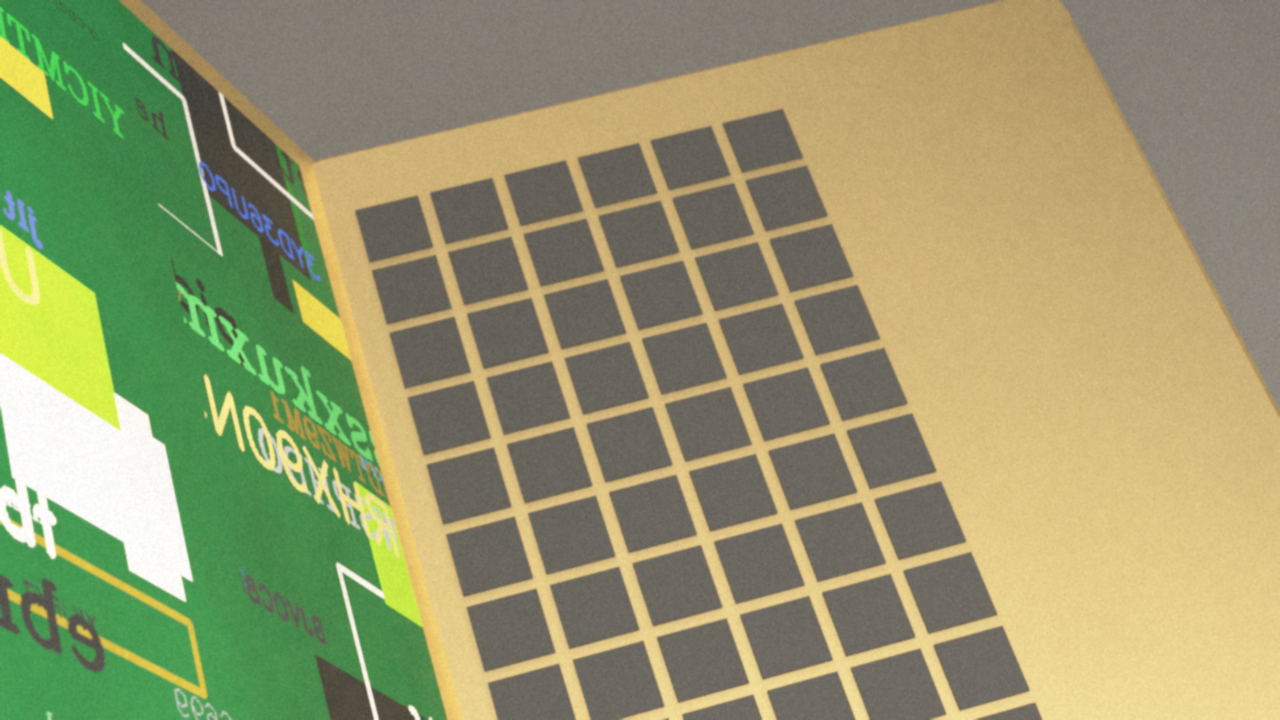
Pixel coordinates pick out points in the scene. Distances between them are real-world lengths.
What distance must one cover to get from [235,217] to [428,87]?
11.2 cm

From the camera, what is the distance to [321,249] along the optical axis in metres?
0.54

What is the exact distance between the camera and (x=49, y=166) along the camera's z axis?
42.0 centimetres

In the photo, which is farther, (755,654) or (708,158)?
(708,158)

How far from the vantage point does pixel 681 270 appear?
547 millimetres

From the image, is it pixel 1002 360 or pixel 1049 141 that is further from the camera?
pixel 1049 141

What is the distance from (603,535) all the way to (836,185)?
114 millimetres

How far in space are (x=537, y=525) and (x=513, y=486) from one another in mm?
12

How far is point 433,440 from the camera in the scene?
1.710 feet

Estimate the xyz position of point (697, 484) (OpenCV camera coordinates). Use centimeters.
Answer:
(1.3, 2.8, 51.4)

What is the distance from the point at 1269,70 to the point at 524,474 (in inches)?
9.13

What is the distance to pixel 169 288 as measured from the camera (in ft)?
1.46

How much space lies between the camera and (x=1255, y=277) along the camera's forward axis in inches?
22.03

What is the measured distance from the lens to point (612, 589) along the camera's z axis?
500 millimetres

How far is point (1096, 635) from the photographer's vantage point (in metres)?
0.49

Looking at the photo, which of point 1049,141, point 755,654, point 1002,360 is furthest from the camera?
point 1049,141

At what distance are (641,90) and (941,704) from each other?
0.18 m

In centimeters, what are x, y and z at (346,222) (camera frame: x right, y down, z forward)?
(-7.2, -3.4, 55.7)

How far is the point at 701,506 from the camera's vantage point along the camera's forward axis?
0.51m

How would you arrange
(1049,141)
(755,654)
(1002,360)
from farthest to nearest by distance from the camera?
(1049,141) > (1002,360) > (755,654)

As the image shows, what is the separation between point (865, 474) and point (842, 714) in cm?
6.0

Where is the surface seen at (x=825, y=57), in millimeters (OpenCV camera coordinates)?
(48, -78, 585)
